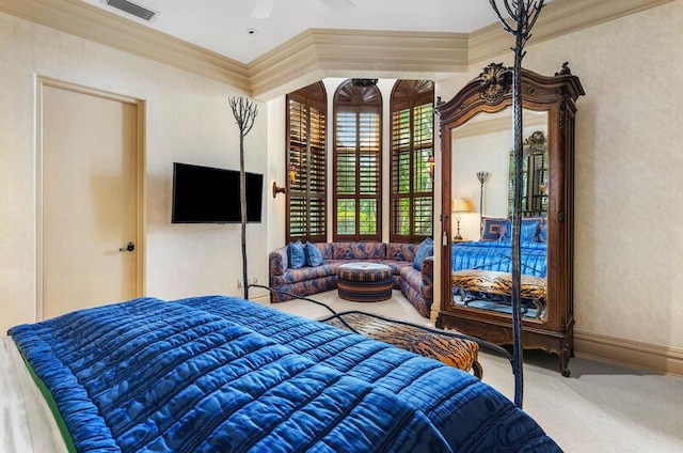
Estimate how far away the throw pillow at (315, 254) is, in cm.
540.2
